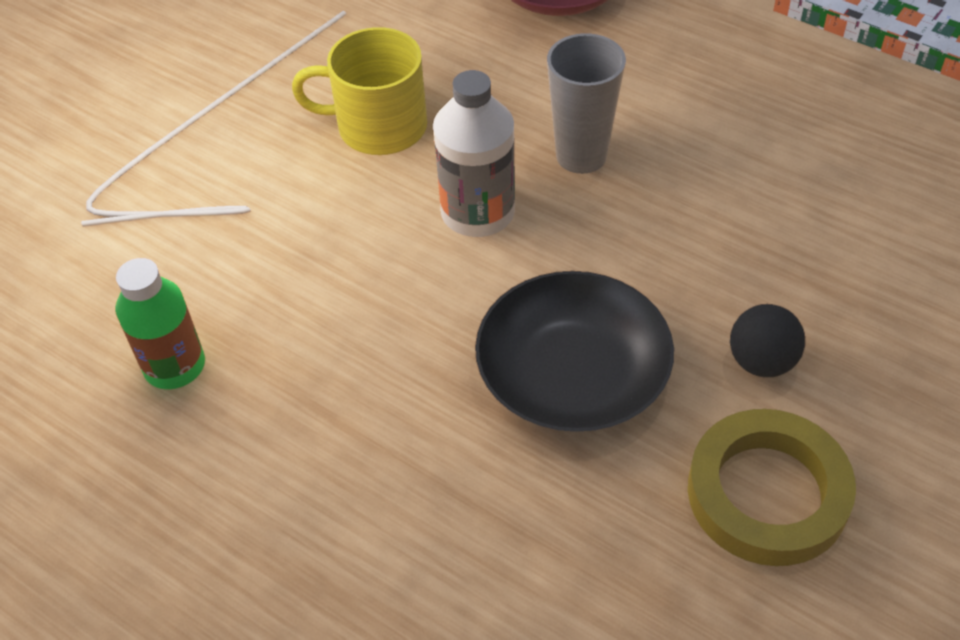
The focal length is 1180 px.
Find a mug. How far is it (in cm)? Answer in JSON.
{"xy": [372, 108], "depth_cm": 103.8}
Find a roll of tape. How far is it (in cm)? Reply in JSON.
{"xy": [751, 531], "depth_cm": 81.5}
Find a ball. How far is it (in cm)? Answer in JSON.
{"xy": [767, 340], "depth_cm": 88.0}
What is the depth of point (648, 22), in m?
1.186
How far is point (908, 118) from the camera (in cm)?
109.1
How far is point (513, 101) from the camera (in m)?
1.122
